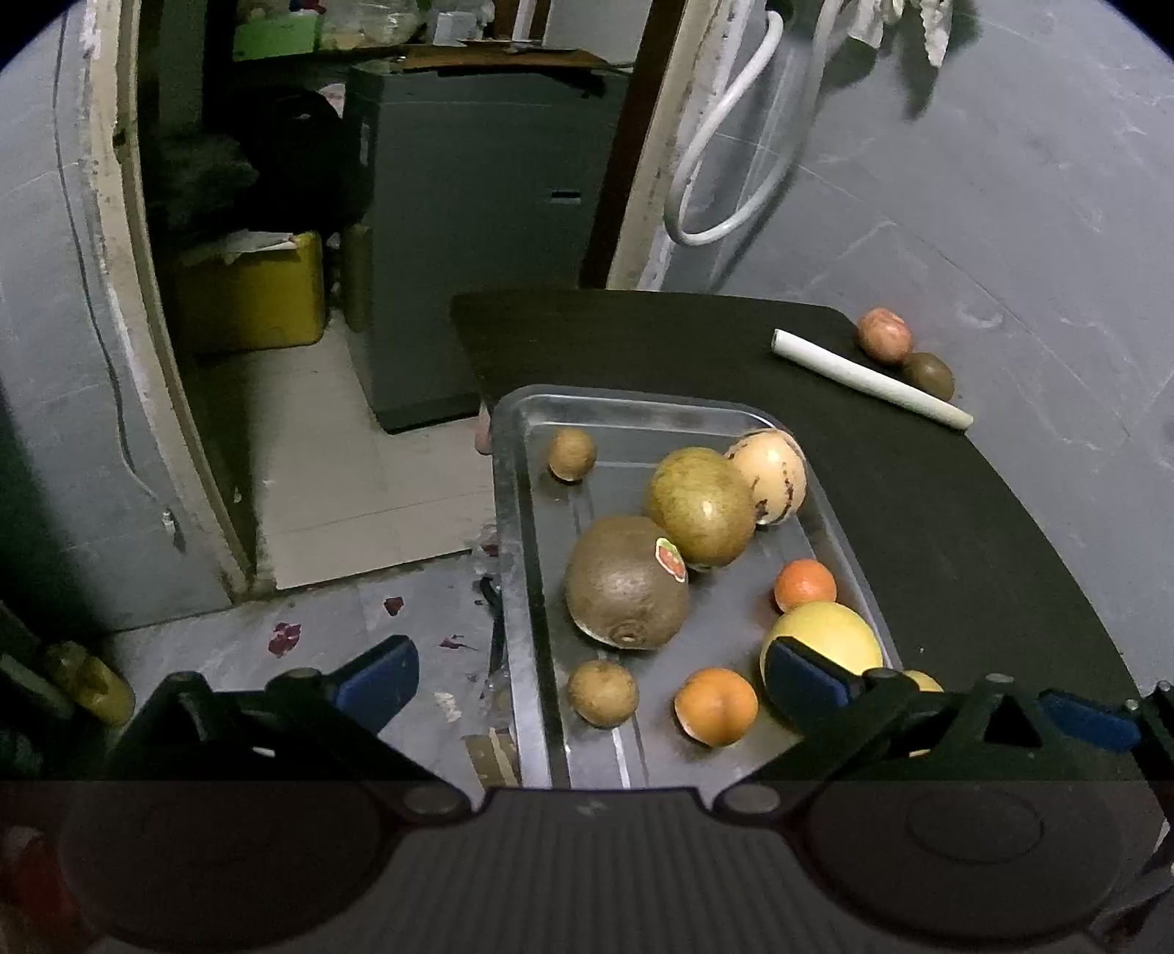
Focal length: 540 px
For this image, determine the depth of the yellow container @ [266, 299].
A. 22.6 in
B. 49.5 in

B

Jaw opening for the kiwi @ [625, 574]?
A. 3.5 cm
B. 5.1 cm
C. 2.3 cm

B

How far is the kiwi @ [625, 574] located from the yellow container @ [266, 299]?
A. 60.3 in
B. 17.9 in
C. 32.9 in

A

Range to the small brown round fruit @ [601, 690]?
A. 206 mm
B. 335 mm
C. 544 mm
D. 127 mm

A

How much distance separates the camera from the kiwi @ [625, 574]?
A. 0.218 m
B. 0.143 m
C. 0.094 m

A

